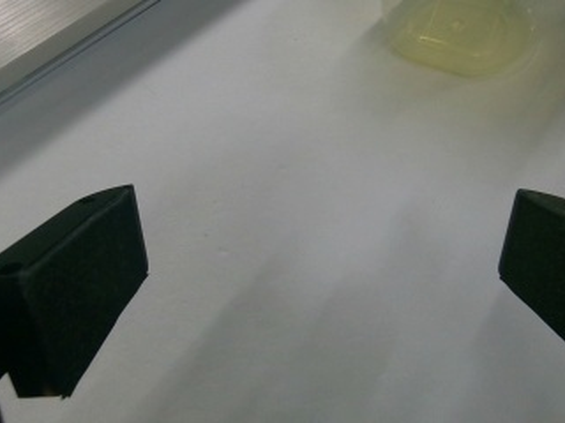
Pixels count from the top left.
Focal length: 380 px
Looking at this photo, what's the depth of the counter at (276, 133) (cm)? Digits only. 17.1
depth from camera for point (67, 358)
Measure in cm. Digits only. 6.7
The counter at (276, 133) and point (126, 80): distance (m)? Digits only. 0.087
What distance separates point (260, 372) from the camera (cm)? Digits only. 12.2
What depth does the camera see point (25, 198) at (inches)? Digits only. 6.5
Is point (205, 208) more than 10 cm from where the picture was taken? yes
